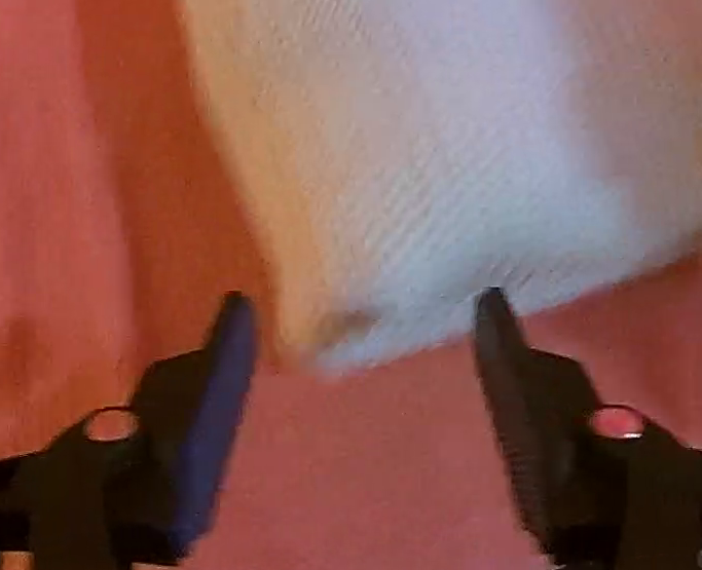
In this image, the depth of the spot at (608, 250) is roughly 19.3cm.
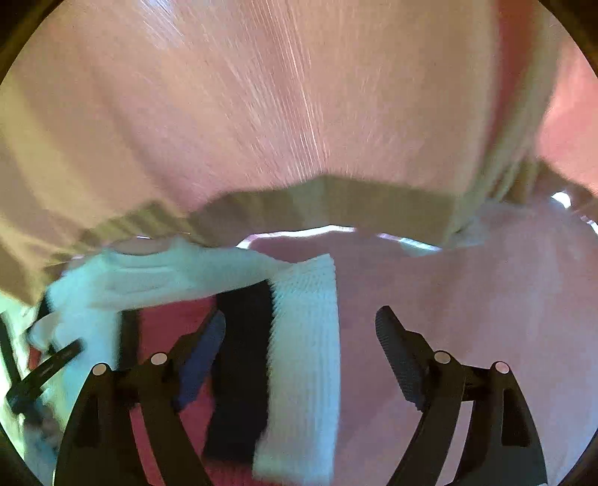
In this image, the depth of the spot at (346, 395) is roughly 15.6cm.
